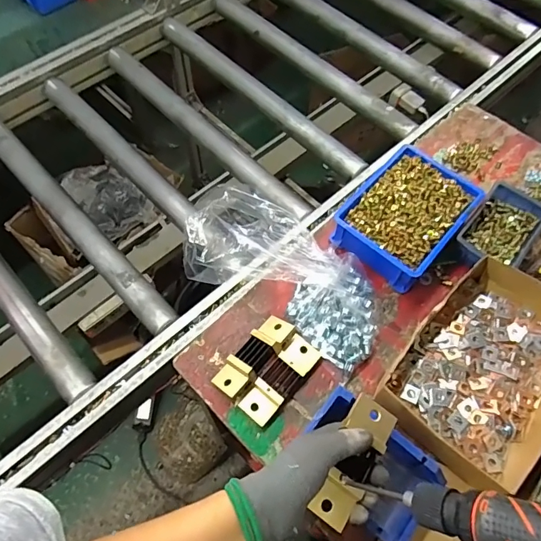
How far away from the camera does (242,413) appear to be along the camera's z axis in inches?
22.41

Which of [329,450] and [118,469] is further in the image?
[118,469]

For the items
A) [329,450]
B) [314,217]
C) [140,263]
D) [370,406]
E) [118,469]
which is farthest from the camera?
[118,469]

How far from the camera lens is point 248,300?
0.650m

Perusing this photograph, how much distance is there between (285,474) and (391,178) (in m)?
0.461

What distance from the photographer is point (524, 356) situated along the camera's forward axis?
599 millimetres

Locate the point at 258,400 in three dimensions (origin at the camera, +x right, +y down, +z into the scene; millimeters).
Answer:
(-16, 166, 567)

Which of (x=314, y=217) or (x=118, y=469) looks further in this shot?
(x=118, y=469)

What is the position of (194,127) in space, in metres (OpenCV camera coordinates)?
(-0.147, -0.277, 0.861)

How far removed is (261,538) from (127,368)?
32.9 centimetres

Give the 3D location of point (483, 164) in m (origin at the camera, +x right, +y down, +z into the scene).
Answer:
(0.373, -0.185, 0.776)

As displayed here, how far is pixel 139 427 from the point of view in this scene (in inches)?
49.65

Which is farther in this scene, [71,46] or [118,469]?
[118,469]

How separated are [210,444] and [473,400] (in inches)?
31.04

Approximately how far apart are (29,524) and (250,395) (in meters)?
0.302

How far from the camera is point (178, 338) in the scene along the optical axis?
2.135 ft

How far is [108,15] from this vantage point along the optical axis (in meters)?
1.039

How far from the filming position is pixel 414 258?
2.047ft

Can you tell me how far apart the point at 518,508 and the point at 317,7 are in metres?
1.092

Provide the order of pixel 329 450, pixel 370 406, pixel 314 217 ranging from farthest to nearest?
1. pixel 314 217
2. pixel 370 406
3. pixel 329 450

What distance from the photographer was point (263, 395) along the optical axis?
1.862ft

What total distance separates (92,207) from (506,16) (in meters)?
1.123

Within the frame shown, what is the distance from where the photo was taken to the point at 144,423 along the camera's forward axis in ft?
4.133
